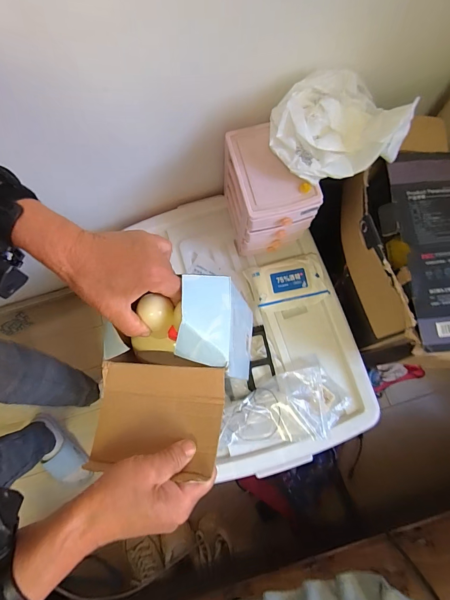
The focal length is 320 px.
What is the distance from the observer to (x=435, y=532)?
1.837 ft

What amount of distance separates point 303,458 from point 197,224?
0.57 meters

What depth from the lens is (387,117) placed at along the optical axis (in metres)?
0.50

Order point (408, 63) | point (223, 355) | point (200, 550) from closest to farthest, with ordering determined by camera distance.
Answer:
point (223, 355)
point (408, 63)
point (200, 550)

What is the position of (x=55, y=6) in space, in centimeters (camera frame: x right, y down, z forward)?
(-20.5, -35.4, 38.7)

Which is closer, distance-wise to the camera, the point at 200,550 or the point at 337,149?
the point at 337,149

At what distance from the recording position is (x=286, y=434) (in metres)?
0.63

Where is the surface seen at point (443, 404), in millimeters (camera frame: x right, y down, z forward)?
(724, 345, 1062)

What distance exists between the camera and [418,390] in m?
1.10

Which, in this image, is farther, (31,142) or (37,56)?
(31,142)

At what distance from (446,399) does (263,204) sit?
98.1 centimetres

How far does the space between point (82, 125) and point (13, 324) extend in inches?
32.82

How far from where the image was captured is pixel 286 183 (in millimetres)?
564

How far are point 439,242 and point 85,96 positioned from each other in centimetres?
62.0

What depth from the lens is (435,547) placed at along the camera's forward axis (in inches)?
20.56

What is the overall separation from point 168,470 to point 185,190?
602mm

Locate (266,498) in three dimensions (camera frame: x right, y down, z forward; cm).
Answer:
(12.2, 57.9, 93.3)

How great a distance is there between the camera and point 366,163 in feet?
1.70

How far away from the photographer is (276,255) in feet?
2.48

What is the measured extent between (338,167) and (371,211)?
114 millimetres

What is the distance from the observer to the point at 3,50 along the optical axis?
0.42 metres

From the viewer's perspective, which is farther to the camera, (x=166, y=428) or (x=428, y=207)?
(x=428, y=207)

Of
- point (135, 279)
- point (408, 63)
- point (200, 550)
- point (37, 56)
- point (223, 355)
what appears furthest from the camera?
point (200, 550)
